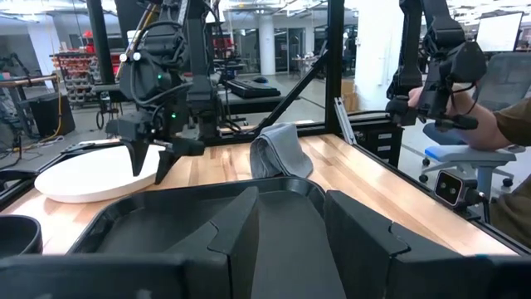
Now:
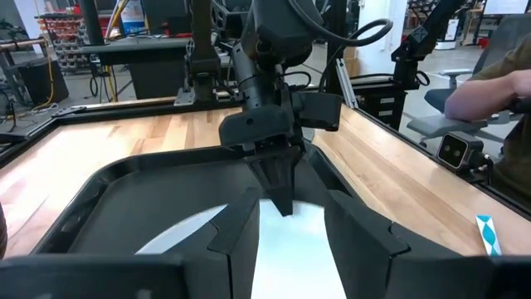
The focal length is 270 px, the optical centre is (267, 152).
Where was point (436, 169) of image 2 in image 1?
[434, 205]
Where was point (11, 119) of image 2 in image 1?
[17, 151]
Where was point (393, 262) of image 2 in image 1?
on the gripper
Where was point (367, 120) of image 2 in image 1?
[365, 157]
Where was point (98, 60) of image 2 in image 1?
[108, 97]
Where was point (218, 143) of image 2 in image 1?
[222, 179]
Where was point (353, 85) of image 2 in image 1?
[352, 121]
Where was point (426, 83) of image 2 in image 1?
[424, 119]
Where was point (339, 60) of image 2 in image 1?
[337, 98]
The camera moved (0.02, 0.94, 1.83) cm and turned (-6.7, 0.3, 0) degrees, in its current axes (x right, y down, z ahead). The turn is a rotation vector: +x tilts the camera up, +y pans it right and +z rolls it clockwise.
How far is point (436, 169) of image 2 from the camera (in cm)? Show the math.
Match in image 1: (434, 205)
Lens distortion: small
Without the rotation = (434, 205) rotated by (6.7, -0.3, 0) degrees = (429, 173)
Parallax in x = 429 - 436 = -7 px, too small to triangulate
Depth ≈ 42.1 cm
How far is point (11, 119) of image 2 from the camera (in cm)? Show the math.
Match in image 1: (17, 151)
Lens distortion: small
Without the rotation = (17, 151) rotated by (6.7, -0.3, 0) degrees = (13, 119)
Parallax in x = 13 - 11 = 2 px, too small to triangulate
Depth ≈ 311.8 cm
